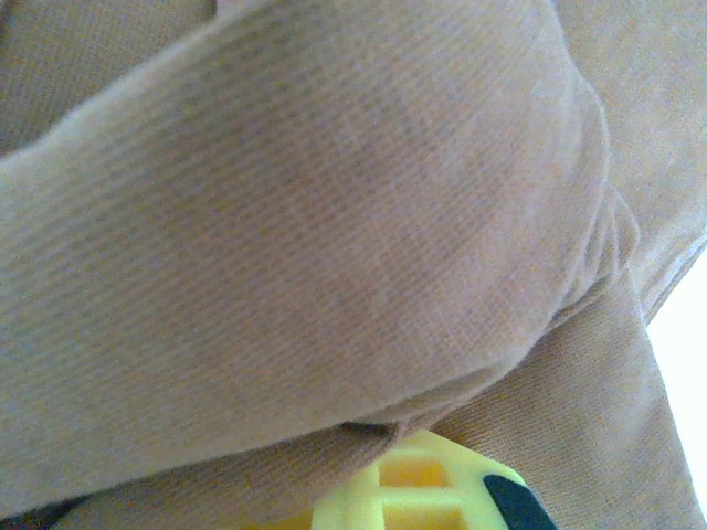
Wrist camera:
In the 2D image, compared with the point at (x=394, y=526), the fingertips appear higher.
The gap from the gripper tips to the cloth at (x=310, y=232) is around 0.05 m.
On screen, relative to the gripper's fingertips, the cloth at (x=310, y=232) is higher.
